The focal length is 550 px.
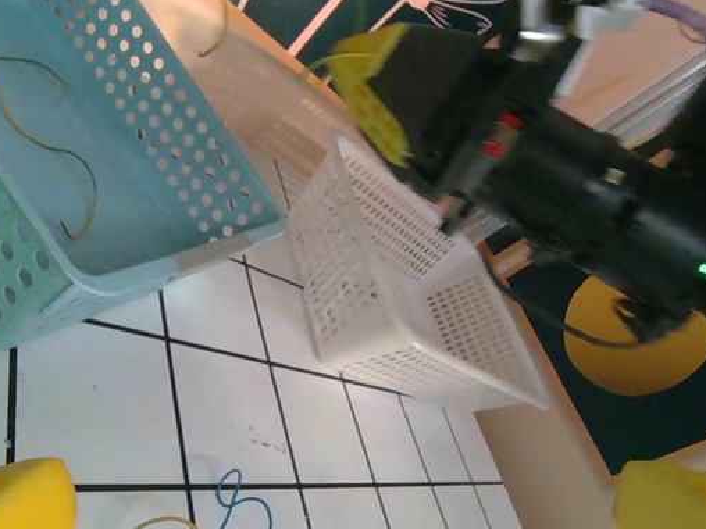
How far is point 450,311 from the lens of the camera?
76.9 cm

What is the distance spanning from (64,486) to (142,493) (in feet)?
0.741

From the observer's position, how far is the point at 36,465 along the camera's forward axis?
8.2 cm

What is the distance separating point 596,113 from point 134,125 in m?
0.631

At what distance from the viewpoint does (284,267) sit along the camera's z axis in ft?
1.787

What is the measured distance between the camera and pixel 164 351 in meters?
0.357

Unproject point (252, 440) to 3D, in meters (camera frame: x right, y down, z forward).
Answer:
(-0.070, 0.123, 0.375)

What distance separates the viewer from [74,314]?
0.284 m

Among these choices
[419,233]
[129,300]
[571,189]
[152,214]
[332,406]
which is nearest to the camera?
[571,189]

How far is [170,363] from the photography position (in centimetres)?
35.5

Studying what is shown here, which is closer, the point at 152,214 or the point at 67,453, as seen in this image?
the point at 67,453

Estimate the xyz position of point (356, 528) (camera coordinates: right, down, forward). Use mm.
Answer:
(3, 203, 412)

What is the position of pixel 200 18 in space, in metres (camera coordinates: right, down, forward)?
(-0.140, -0.226, 0.507)

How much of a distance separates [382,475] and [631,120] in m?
0.614

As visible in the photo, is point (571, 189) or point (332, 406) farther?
point (332, 406)

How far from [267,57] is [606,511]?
2.169 feet

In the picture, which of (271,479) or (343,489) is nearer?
(271,479)

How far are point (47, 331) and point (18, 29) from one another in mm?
265

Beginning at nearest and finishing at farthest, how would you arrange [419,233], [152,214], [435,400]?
[152,214] < [435,400] < [419,233]

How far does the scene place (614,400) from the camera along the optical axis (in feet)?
2.328

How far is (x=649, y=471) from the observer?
86mm

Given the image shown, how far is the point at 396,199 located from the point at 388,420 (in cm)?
26.5

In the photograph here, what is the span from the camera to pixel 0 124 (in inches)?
13.68
